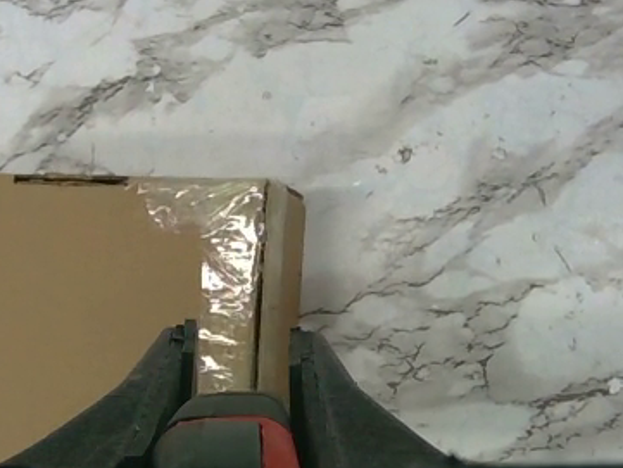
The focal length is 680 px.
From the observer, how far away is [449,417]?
30.3 cm

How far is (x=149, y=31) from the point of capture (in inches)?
14.05

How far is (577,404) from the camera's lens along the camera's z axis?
28.8 cm

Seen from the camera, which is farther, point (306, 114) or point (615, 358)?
point (306, 114)

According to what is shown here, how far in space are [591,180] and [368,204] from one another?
96 millimetres

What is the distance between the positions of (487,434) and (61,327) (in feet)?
0.63

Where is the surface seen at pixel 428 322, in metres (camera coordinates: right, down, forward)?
(0.053, 0.040, 0.308)

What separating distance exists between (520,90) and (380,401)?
0.500 ft

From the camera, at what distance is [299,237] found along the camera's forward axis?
0.31 metres

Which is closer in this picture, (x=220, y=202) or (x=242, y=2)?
(x=220, y=202)

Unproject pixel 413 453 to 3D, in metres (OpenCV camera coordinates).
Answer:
(0.012, 0.026, 0.081)

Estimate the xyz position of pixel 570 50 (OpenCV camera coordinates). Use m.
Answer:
(0.111, -0.078, 0.298)

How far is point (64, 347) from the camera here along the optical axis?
282 millimetres

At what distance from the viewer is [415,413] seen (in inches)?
12.08

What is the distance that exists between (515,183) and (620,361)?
86mm

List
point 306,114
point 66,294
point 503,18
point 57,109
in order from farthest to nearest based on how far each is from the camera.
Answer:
point 57,109 → point 306,114 → point 503,18 → point 66,294

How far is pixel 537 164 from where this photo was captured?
0.30 metres

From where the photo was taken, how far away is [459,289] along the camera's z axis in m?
0.30

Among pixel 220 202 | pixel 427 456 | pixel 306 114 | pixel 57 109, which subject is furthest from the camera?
pixel 57 109

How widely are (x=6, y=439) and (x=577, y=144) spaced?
0.28 meters

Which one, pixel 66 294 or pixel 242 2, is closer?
pixel 66 294

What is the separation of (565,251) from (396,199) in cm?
7.6

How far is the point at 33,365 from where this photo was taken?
28.8cm
